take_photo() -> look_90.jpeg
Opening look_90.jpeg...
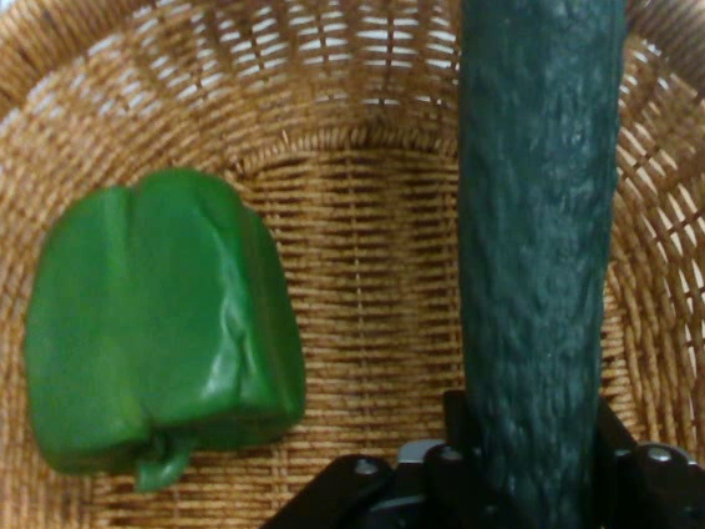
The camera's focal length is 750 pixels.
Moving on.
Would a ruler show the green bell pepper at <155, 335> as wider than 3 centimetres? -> yes
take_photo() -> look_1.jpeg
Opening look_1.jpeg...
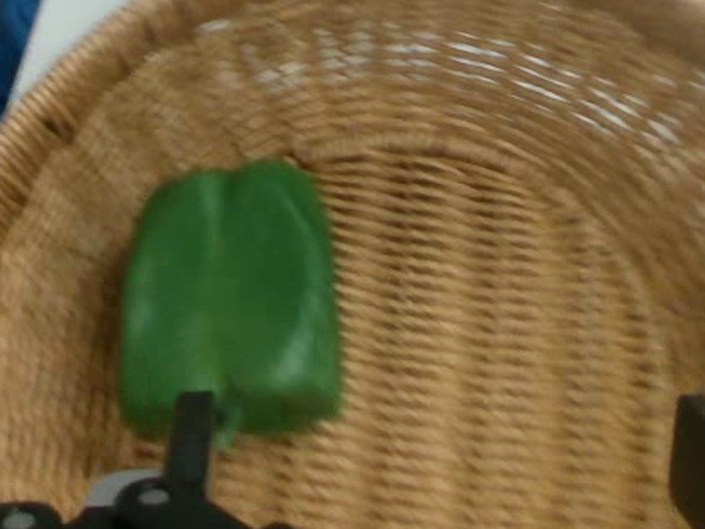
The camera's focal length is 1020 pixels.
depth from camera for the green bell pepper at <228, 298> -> 28.2 centimetres
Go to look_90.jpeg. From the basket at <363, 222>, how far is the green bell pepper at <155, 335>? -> 8.9 centimetres
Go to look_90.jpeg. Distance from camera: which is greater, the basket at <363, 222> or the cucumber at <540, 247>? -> the basket
